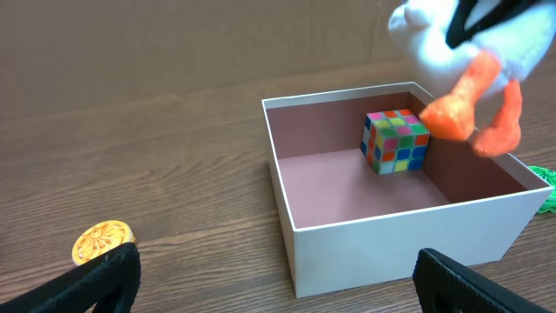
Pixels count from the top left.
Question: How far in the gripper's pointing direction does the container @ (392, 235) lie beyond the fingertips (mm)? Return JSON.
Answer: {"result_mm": 80}

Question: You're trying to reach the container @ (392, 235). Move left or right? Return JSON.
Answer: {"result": "right"}

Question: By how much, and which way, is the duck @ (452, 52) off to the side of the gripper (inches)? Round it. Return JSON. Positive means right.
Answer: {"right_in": 5}

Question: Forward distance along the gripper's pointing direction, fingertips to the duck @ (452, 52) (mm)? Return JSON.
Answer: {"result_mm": 134}

